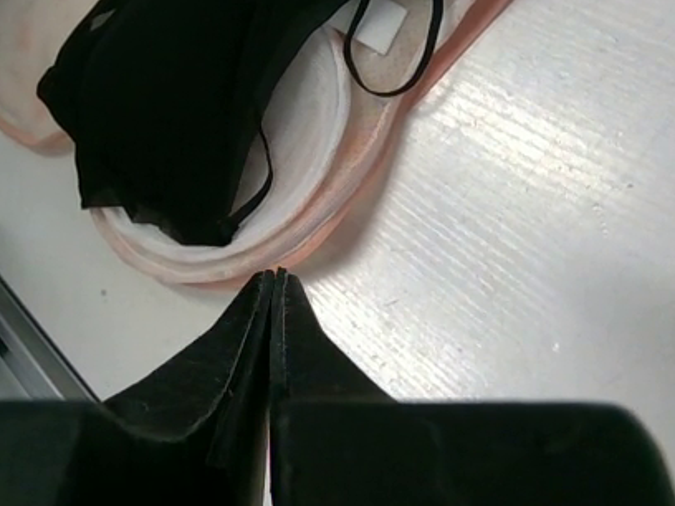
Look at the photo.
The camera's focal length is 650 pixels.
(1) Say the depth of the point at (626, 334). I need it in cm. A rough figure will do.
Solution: 25
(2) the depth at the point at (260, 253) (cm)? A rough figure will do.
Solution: 30
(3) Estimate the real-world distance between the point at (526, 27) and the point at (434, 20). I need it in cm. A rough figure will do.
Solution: 4
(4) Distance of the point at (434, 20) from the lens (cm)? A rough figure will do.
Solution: 27
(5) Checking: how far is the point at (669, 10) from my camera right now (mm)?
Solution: 252
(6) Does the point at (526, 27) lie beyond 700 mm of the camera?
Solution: No.
